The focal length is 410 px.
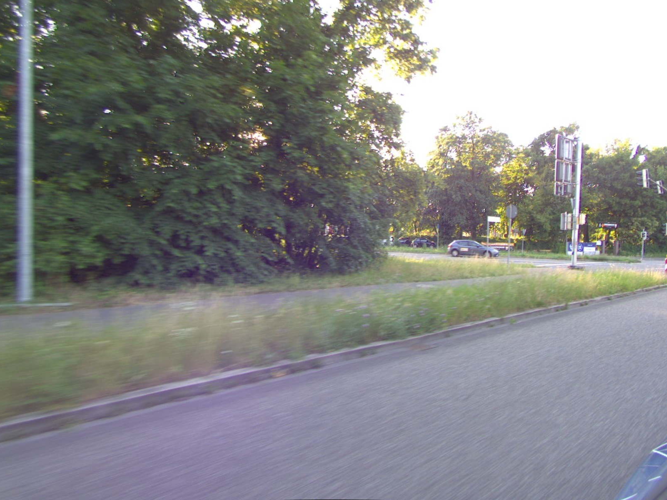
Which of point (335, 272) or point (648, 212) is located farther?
point (648, 212)

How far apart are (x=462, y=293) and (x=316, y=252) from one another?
7.74 m

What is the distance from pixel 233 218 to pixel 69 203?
3.49m

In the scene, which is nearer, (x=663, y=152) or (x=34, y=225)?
(x=34, y=225)

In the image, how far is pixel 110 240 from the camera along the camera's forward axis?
8.89 meters

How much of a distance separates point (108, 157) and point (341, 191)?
632cm

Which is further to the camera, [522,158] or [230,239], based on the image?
[522,158]

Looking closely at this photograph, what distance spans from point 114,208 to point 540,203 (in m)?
57.1

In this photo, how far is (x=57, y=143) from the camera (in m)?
10.3

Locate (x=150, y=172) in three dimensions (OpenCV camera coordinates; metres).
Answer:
(-4.15, -1.69, 9.38)

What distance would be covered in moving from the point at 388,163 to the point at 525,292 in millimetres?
14186

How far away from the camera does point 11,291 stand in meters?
8.05

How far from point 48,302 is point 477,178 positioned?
5120 cm

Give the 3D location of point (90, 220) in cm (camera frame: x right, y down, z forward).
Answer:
(-512, -60, 871)

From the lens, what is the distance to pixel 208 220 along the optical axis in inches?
390

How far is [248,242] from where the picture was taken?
37.0 feet

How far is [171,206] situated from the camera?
390 inches

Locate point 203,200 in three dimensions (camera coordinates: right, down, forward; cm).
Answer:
(-315, -116, 1000)

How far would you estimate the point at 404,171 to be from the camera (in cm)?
2059

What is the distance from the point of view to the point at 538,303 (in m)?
9.37

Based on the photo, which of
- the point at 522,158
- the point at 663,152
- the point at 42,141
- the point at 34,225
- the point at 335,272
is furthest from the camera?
the point at 522,158

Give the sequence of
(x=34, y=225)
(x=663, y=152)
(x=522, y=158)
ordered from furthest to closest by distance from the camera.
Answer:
(x=522, y=158), (x=663, y=152), (x=34, y=225)

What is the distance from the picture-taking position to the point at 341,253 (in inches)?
586
